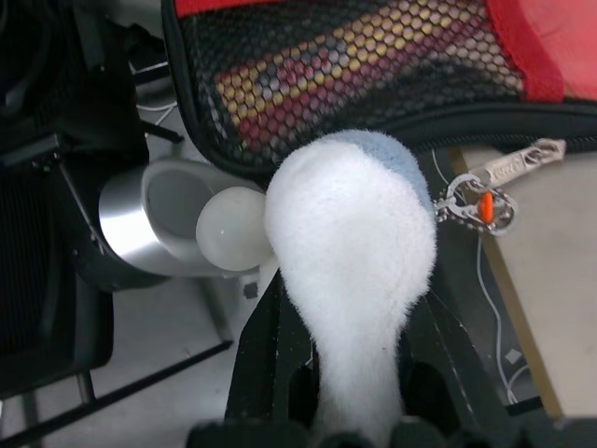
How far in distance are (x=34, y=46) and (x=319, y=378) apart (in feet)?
0.904

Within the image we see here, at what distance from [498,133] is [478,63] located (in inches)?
1.08

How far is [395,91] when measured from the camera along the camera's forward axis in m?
0.132

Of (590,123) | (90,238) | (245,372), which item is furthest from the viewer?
(90,238)

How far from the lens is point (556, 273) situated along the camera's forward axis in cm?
13.4

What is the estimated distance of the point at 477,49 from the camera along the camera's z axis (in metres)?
0.135

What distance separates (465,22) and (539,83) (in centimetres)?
3.5

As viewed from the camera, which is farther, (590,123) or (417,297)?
(590,123)

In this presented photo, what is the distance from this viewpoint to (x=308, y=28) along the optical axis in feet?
0.457

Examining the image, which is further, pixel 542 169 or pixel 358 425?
pixel 542 169

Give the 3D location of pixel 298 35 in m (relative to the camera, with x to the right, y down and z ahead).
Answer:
(0.002, -0.072, 0.139)

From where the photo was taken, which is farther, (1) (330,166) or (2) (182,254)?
(2) (182,254)

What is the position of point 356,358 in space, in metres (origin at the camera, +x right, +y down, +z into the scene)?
(0.011, 0.023, 0.063)

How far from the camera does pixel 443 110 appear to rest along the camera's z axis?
129 millimetres

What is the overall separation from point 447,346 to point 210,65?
0.417ft

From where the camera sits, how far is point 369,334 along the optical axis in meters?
0.064

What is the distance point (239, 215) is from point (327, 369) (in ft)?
0.128

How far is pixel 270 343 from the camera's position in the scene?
63mm

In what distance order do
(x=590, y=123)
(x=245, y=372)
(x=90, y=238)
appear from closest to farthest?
(x=245, y=372), (x=590, y=123), (x=90, y=238)

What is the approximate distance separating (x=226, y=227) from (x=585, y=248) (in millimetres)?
132

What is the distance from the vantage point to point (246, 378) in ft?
0.197

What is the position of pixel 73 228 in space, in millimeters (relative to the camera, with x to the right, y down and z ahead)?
(-151, 3, 250)

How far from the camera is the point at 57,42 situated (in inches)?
9.52
